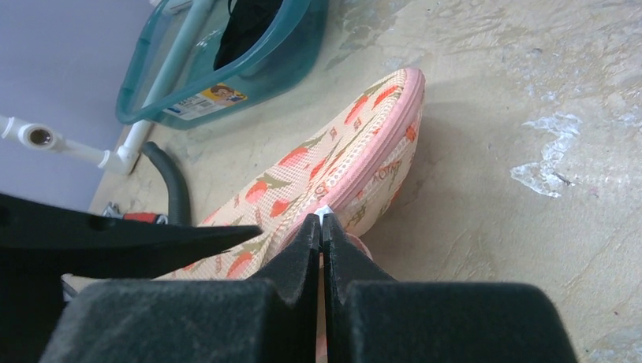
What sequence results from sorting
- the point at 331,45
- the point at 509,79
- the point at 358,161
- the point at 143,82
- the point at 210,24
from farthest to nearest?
the point at 210,24, the point at 143,82, the point at 331,45, the point at 509,79, the point at 358,161

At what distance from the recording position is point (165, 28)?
0.611m

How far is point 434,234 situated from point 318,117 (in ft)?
0.592

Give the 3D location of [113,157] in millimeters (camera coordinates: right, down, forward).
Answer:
(-351, -40, 578)

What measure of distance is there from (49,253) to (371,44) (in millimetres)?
328

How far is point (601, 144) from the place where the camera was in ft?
0.678

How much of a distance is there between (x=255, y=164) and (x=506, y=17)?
0.937 feet

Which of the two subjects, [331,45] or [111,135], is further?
[111,135]

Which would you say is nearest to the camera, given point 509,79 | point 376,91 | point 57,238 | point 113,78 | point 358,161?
point 57,238

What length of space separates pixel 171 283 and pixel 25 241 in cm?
11.5

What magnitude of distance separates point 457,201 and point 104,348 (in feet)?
0.813

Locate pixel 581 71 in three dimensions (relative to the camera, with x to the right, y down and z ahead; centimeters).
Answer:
(17.6, -7.5, 22.8)

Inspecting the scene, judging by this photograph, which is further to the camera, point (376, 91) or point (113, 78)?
point (113, 78)

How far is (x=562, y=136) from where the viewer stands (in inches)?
8.70

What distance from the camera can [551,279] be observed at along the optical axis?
19.8 cm

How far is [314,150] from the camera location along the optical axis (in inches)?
11.13

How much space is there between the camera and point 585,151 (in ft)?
0.690

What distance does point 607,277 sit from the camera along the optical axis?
0.183 m

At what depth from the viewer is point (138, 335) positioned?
31mm

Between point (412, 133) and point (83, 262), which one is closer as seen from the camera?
point (83, 262)

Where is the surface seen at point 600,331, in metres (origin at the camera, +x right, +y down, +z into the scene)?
(0.149, 0.080, 0.178)

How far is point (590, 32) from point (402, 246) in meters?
0.199

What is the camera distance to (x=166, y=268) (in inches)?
6.81
